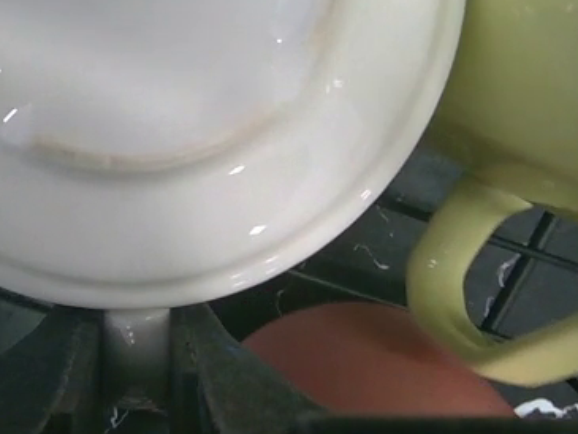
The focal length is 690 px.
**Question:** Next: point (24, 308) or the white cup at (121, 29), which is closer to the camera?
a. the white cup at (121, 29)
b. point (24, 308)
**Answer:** a

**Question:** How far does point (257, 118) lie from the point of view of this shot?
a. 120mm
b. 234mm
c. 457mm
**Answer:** a

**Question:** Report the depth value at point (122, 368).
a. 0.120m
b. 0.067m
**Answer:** a

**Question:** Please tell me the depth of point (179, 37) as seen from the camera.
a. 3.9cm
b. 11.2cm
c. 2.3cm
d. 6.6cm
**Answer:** b

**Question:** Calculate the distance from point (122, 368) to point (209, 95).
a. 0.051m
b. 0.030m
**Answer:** a

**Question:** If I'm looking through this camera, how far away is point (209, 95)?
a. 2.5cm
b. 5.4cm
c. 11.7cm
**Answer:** c

